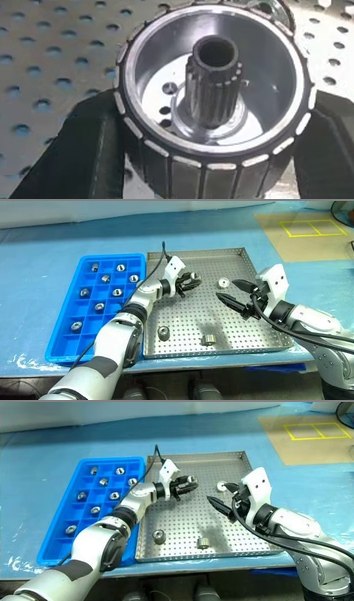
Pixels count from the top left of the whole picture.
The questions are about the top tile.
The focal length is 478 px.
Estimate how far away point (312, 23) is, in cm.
24.3
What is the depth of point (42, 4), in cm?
24.0
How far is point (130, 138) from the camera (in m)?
0.09
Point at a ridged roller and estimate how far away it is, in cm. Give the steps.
Location: (216, 100)
Edge pixels: (211, 129), (214, 35)
Apparent size = sqrt((214 - 211)^2 + (129 - 35)^2) = 94 px
Real size ≈ 1.8 cm
Depth = focal length * real size / apparent size = 478 * 1.8 / 94 = 9.2 cm
